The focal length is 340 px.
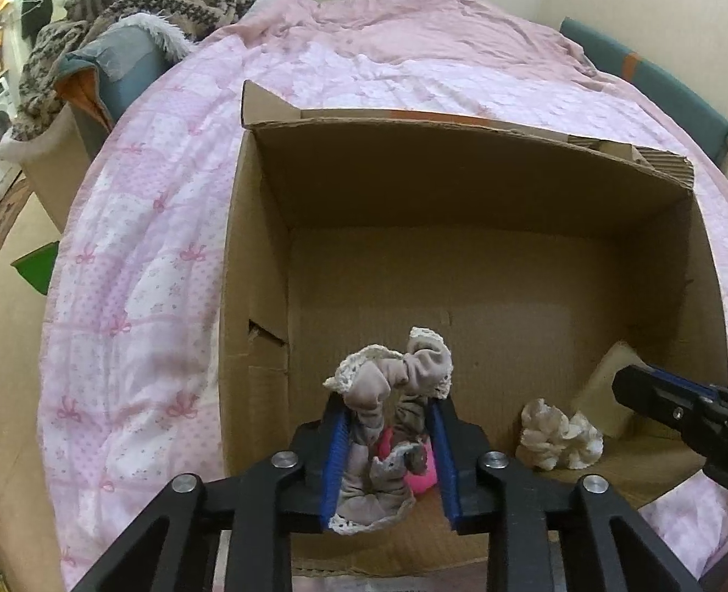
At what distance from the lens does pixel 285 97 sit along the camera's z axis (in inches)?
17.53

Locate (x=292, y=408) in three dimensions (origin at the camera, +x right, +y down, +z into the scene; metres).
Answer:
(-0.046, 0.069, 0.199)

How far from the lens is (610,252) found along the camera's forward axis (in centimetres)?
23.6

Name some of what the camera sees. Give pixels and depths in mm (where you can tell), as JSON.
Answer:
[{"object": "cardboard box", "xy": [261, 241], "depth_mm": 157}, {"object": "lace-trimmed scrunchie", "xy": [393, 372]}]

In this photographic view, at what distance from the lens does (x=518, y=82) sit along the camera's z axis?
653mm

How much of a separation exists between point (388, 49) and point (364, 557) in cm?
99.4

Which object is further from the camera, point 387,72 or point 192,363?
point 387,72

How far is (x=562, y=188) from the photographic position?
17.3cm

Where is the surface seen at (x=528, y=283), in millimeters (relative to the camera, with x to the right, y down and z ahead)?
(119, -10, 227)

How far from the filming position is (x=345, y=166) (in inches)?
6.43

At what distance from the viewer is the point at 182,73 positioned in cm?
36.3

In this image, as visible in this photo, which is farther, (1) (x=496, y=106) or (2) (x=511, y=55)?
(2) (x=511, y=55)

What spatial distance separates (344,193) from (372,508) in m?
0.159

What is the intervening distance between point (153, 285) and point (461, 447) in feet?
0.852

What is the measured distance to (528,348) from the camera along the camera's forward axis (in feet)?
0.702

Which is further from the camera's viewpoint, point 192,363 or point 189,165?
point 189,165

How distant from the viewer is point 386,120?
0.437 feet
